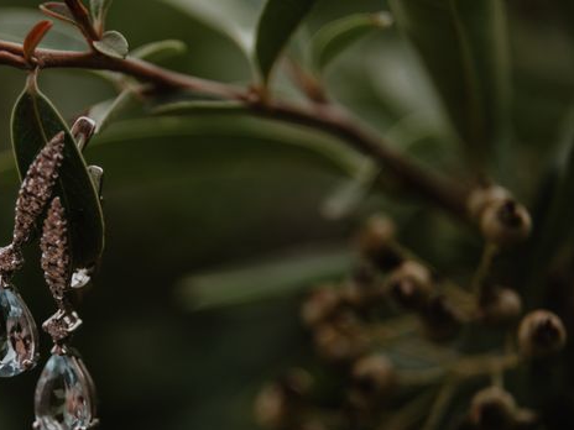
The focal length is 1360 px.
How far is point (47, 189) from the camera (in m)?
0.129
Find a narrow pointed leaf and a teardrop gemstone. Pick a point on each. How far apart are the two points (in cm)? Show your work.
Narrow pointed leaf: pixel (236, 140), depth: about 18.1 cm
Teardrop gemstone: pixel (5, 334), depth: about 13.8 cm
Gap across the image: about 3.5 cm
Depth gap = 18.1 - 13.8 = 4.3 cm
Total distance = sqrt(gap across the image^2 + depth gap^2) = sqrt(3.5^2 + 4.3^2) = 5.5 cm
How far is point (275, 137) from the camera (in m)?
0.181
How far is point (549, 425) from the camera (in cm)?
16.2
